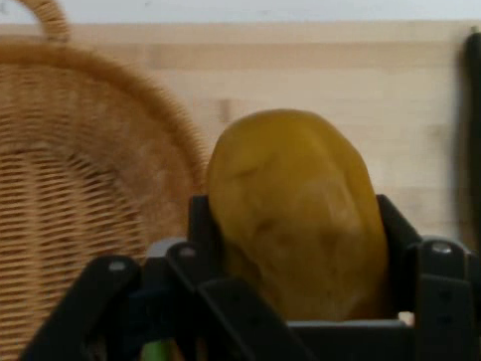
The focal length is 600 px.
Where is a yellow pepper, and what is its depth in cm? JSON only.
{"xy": [294, 212], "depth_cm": 14.8}
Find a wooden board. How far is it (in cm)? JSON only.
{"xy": [296, 74], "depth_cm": 44.4}
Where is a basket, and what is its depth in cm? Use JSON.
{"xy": [9, 191], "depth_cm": 40.3}
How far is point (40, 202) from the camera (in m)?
0.399
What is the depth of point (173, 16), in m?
0.473
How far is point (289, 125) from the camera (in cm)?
16.3
